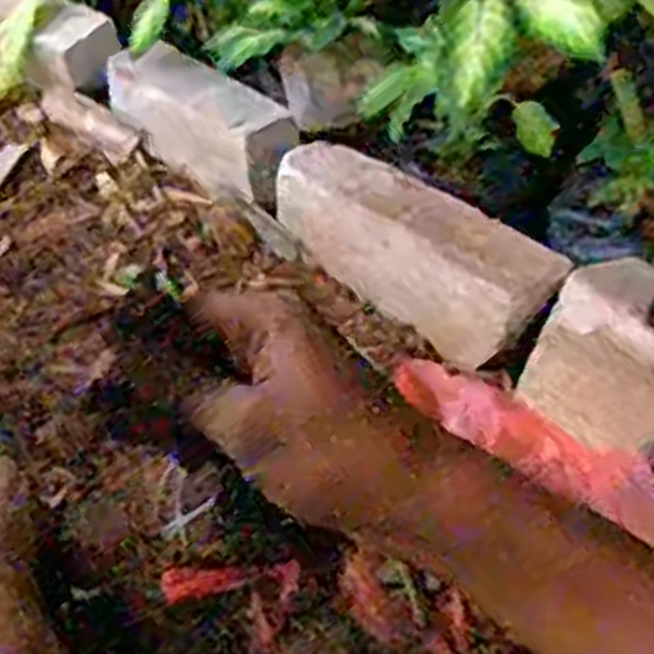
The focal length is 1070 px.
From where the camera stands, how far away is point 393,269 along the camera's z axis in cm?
103.4

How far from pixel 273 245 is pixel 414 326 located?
19.1 cm

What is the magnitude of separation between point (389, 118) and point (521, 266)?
8.15 inches

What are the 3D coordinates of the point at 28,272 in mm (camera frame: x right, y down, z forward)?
(-328, -60, 1164)

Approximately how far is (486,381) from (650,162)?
250mm

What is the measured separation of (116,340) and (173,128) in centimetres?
25.3

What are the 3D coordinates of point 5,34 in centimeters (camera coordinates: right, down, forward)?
(-39.0, -35.4, 126.2)

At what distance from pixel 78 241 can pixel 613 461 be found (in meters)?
0.617

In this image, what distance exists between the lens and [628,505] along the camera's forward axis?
0.909 m

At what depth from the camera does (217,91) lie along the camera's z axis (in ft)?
3.796

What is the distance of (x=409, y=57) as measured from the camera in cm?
104.6

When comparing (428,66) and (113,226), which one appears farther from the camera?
(113,226)

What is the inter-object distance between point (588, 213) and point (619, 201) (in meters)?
0.032

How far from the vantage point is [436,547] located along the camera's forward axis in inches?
14.95

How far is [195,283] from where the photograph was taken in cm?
112.0

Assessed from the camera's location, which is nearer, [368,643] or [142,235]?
[368,643]

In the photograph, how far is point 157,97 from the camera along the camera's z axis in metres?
1.173

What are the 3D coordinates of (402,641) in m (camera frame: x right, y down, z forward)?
(0.026, 0.107, 0.376)

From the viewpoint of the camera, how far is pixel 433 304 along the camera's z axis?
102.7 centimetres

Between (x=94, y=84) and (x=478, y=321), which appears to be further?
(x=94, y=84)

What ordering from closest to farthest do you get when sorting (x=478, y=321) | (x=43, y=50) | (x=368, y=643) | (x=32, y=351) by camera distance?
(x=368, y=643), (x=478, y=321), (x=32, y=351), (x=43, y=50)

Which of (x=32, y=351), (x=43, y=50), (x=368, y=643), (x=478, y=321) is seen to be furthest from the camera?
(x=43, y=50)

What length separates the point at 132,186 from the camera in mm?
1209
